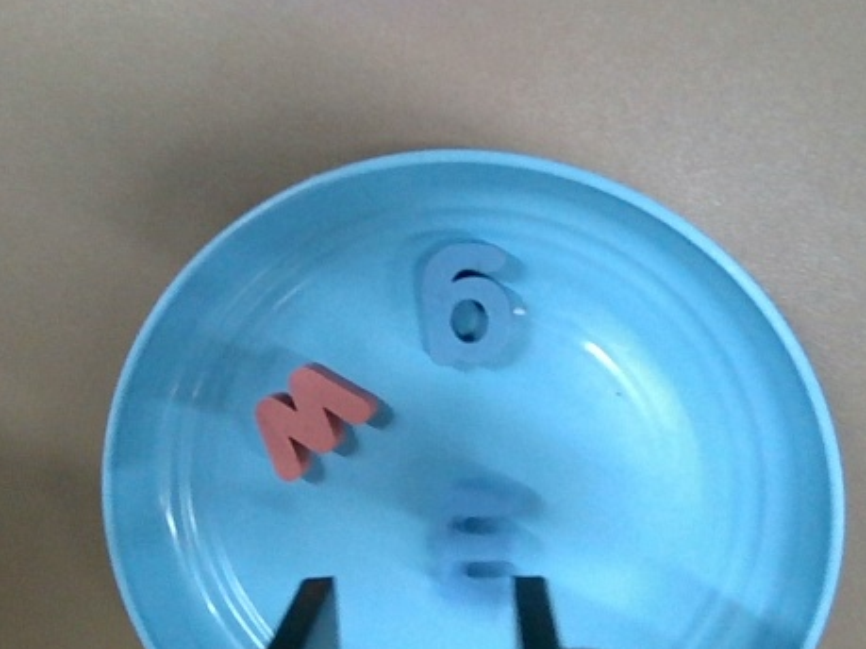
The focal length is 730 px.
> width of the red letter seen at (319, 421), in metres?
Roughly 0.021 m
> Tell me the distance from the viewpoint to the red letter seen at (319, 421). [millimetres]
Roughly 205 mm
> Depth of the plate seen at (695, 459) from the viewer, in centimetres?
Roughly 20.3 cm
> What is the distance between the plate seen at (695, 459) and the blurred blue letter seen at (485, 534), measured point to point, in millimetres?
Roughly 64 mm
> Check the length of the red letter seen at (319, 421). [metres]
Roughly 0.032 m
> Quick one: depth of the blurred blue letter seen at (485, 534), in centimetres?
Roughly 21.3 cm
